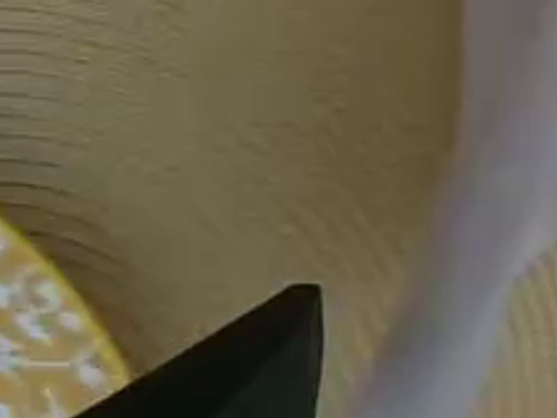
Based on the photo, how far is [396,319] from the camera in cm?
20.8

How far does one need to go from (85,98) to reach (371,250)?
8.0 cm

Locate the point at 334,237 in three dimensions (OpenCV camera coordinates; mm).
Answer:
(15, 7, 208)

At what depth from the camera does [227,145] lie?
208mm

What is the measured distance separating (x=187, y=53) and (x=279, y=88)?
0.079ft

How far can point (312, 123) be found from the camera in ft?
0.682

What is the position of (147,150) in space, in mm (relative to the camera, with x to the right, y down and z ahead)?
(-31, -15, 207)

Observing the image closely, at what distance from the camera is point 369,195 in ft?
0.683

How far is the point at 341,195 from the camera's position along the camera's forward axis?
0.682 feet

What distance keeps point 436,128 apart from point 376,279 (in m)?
0.043

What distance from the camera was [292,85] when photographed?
0.682ft

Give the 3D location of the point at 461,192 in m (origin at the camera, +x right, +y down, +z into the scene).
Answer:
(0.048, -0.004, 0.209)

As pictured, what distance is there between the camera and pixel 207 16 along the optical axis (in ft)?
0.682

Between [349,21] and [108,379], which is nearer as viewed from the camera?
[108,379]

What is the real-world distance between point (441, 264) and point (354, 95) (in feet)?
0.163

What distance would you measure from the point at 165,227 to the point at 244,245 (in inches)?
0.77

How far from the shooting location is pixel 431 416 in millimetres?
208

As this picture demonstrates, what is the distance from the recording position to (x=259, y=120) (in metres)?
0.208

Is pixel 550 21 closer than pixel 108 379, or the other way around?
pixel 108 379

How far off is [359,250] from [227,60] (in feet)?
0.191
